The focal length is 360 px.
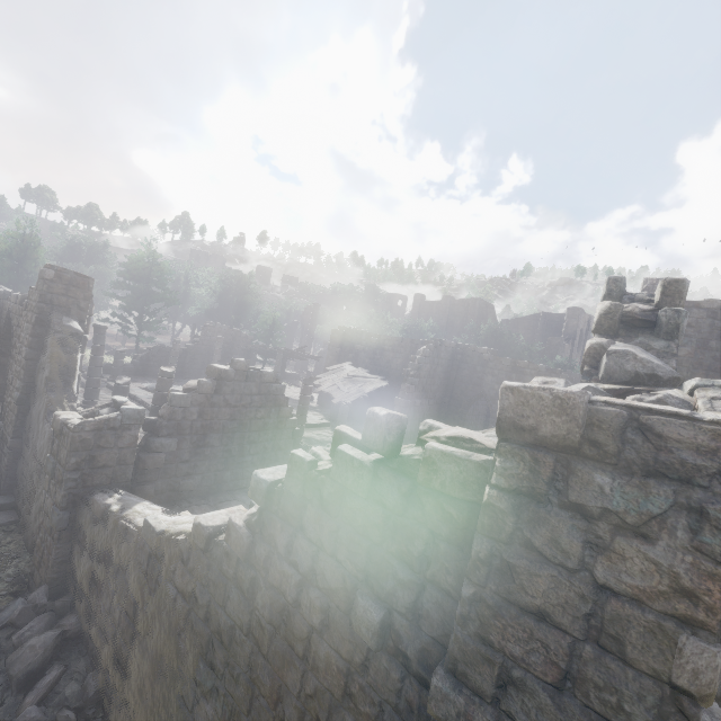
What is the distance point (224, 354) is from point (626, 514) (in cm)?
3351

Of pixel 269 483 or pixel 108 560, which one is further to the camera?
pixel 108 560

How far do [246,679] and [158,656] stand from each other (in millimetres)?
2167

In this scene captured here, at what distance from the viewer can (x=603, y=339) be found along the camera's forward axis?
3523mm

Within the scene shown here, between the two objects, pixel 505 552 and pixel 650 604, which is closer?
pixel 650 604

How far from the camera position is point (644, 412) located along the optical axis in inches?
82.2

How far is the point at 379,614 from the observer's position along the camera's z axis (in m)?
3.32

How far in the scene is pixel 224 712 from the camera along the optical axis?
4652 millimetres

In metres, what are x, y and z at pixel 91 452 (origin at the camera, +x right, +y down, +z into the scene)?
(-5.97, 2.04, 8.02)

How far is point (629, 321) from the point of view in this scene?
3824 millimetres

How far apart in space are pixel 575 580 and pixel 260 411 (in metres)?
10.9

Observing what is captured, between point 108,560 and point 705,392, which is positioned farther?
point 108,560

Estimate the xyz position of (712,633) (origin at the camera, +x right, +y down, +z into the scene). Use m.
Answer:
(1.81, 1.41, 1.86)

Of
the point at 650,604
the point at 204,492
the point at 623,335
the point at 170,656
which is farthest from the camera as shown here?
the point at 204,492

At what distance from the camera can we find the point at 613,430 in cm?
217

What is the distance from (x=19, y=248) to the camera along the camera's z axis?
25016 mm

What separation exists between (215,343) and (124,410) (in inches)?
971

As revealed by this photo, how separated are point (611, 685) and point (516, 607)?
1.86 ft

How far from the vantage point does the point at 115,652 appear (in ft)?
21.2

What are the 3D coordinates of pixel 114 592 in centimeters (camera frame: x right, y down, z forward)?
(-462, 435, 677)

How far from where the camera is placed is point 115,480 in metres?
8.53

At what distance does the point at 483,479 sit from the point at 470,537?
528mm

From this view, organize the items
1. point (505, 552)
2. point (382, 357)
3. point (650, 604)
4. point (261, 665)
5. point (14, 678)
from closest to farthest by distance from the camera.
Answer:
point (650, 604), point (505, 552), point (261, 665), point (14, 678), point (382, 357)
